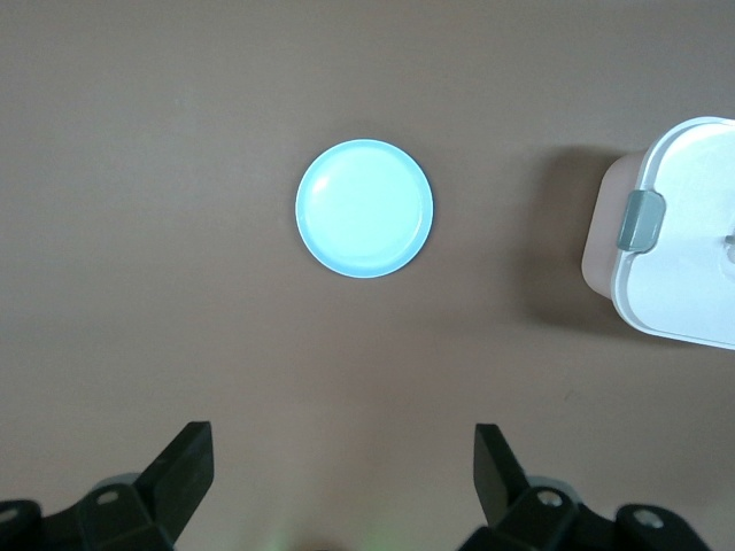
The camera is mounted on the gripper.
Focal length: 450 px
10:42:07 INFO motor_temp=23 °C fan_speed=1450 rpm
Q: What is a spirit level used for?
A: A spirit level is used to check whether a surface is perfectly horizontal or vertical.
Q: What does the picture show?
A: It shows a plain greyish-brown surface seen from above, with a round light-blue dish and a pale lidded box on it, and a gripper at the bottom edge.
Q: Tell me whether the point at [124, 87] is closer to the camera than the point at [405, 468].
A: Yes
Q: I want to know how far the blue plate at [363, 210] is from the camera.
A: Approx. 617 mm
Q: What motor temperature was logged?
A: The logged motor temperature was 23 °C.
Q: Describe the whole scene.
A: The camera looks down at a plain, greyish-brown surface. An empty light-blue plate lies near the middle, and a white container with a closed lid is partly cut off at the right. Two dark gripper fingers reach in from the bottom corners.
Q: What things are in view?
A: A light-blue plate, a white lidded container with a grey clip, and two black gripper fingers are in view.
